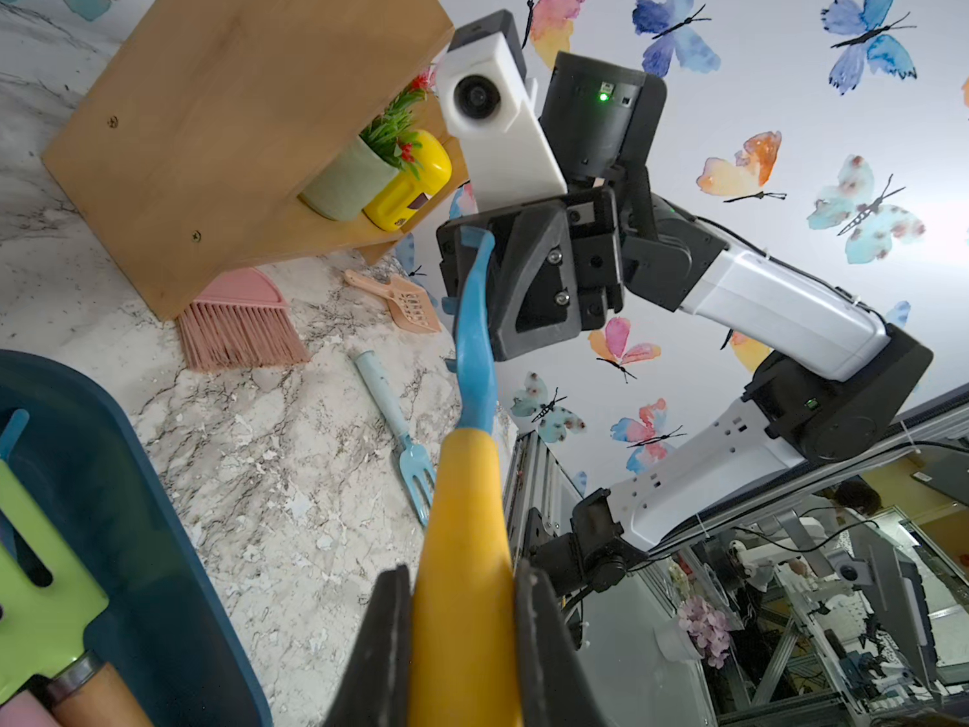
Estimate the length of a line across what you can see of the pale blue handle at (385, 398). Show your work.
Actual size ~ 10.8 cm
Edges: (362, 353), (406, 439)
Size in the image = sqrt((406 - 362)**2 + (439 - 353)**2) = 97 px
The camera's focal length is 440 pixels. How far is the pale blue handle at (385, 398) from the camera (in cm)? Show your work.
Distance = focal length * actual size / size in the image = 440 * 10.8 / 97 = 49.0 cm
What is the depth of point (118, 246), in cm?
34.2
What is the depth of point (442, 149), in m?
0.559
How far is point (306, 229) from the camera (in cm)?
44.9
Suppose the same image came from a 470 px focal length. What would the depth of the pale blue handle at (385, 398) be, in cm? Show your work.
Distance = focal length * actual size / size in the image = 470 * 10.8 / 97 = 52.3 cm
